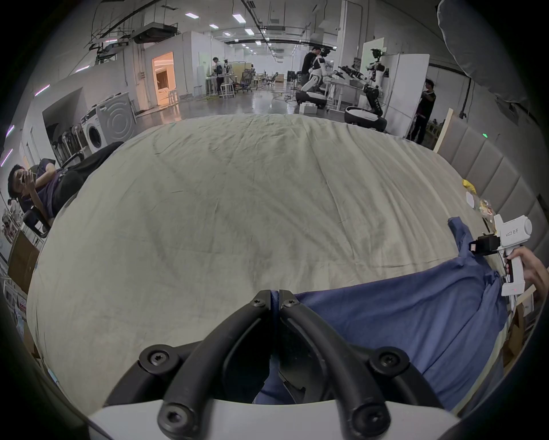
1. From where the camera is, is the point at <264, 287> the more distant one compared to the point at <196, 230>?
No.
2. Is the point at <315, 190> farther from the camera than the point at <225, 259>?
Yes.
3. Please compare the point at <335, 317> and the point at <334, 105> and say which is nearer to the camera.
point at <335, 317>
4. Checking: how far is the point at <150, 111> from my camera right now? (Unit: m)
3.688
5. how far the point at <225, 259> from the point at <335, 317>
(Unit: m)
0.147
